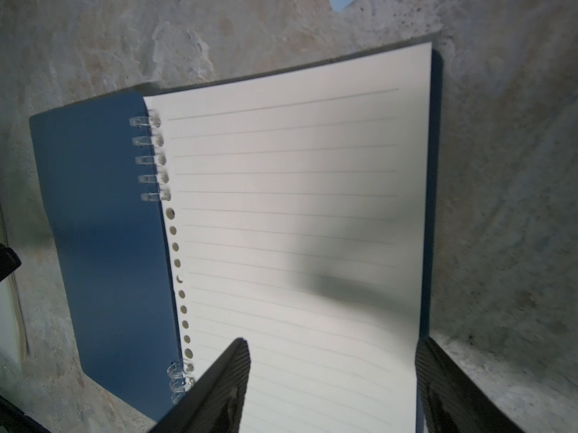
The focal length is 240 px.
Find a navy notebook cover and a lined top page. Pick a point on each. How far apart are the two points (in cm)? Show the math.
Navy notebook cover: pixel (106, 226), depth ≈ 17.7 cm
Lined top page: pixel (296, 152), depth ≈ 11.5 cm
Gap across the image ≈ 15.0 cm
Depth gap = 17.7 − 11.5 = 6.2 cm
Total distance = √(gap across the image² + depth gap²) = √(15.0² + 6.2²) = 16.2 cm
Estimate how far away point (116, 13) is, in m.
0.144
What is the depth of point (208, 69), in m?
0.126
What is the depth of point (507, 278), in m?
0.093
